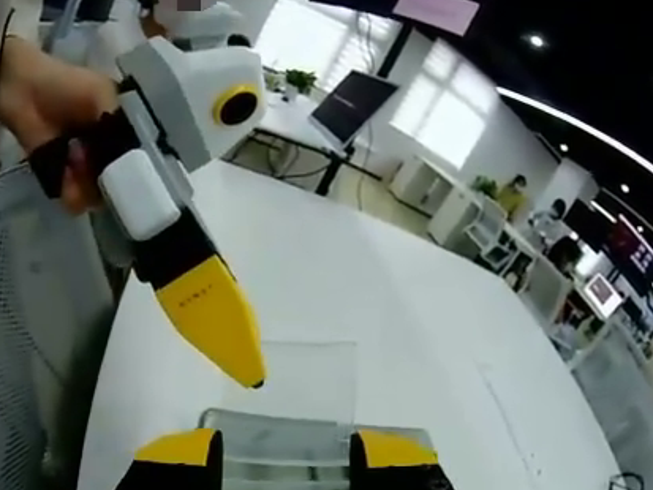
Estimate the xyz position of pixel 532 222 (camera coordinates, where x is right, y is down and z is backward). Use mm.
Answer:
(2805, -385, -3934)

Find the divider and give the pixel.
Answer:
(296, 380)

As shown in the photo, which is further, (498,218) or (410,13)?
(498,218)

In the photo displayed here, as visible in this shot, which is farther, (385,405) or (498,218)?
(498,218)

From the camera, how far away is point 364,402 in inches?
13.37

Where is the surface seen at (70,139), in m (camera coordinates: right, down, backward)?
(-0.121, -0.056, -0.121)

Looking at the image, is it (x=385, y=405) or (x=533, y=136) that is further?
(x=533, y=136)

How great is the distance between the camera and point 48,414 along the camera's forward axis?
20.1 centimetres

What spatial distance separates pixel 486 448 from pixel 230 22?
1.739 feet

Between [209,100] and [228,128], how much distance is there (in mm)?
26

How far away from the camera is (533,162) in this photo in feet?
17.813

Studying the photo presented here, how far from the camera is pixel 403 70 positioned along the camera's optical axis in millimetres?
4517

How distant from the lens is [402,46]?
0.884 metres

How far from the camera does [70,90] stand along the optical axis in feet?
0.375

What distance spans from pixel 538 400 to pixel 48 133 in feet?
2.738

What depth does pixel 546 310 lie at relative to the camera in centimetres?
173.5

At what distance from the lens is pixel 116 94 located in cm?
12.0

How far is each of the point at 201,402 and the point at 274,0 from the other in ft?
16.560
